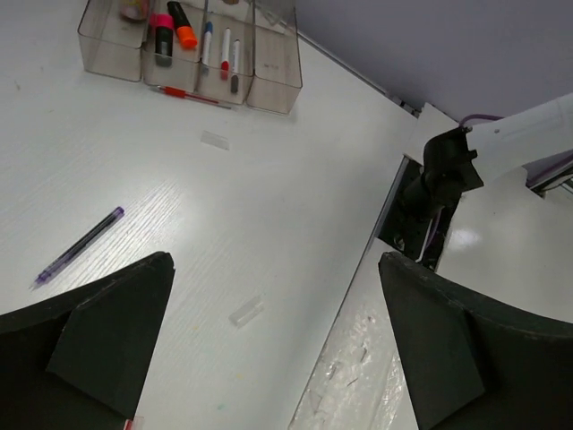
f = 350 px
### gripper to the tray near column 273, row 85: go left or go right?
Looks like left.

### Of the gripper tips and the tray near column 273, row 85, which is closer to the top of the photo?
The tray near column 273, row 85 is nearer the top of the photo than the gripper tips.

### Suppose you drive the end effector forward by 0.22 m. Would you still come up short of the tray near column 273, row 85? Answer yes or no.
yes

